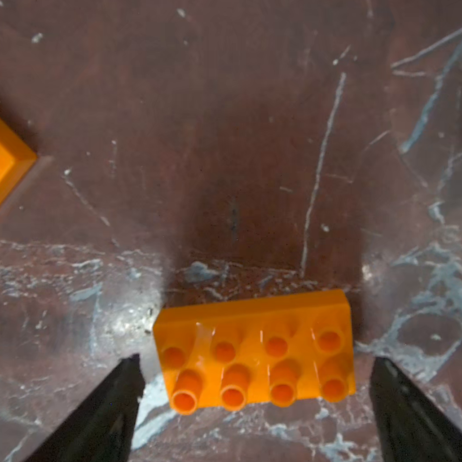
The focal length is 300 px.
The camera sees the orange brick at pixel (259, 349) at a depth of 9 cm.
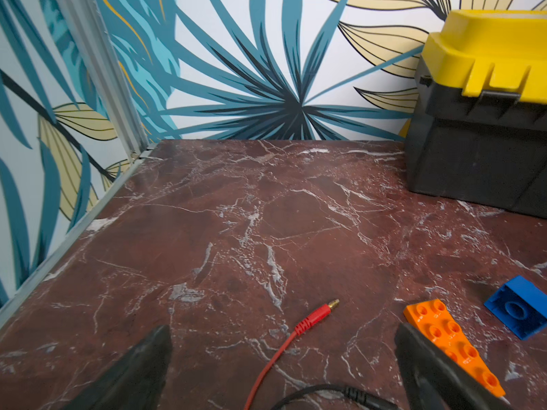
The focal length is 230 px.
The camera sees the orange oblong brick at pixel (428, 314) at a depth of 19 cm.
